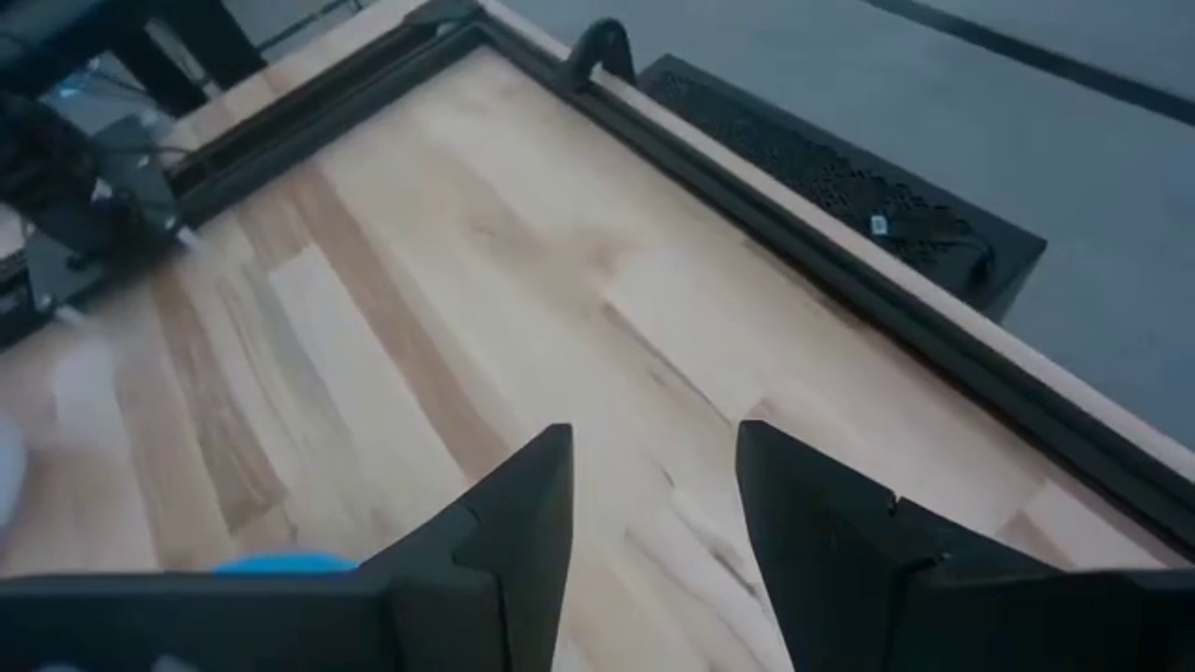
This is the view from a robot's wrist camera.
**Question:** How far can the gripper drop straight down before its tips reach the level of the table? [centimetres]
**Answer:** 20.5

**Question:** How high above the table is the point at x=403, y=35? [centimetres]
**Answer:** 1.7

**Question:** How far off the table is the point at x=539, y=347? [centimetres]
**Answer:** 0.0

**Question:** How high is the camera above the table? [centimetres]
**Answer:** 30.8

